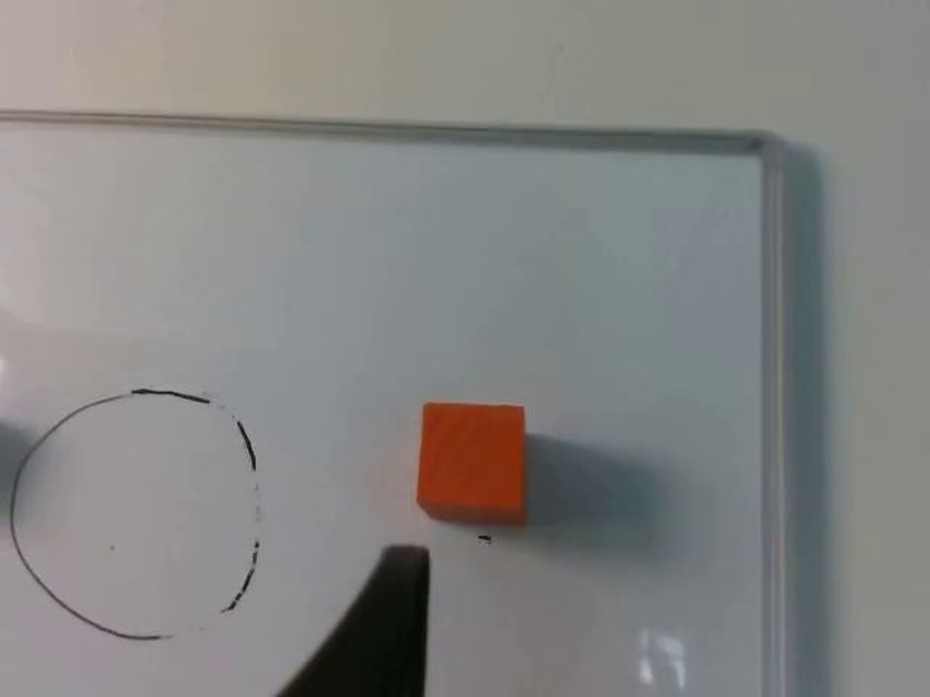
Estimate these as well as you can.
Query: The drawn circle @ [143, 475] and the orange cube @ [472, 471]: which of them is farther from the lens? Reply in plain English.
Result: Between the drawn circle @ [143, 475] and the orange cube @ [472, 471], the greater distance from the camera belongs to the drawn circle.
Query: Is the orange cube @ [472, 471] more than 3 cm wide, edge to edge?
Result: yes
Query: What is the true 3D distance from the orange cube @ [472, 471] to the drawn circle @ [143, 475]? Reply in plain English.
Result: As the crow flies, the orange cube @ [472, 471] to the drawn circle @ [143, 475] is 19.4 cm.
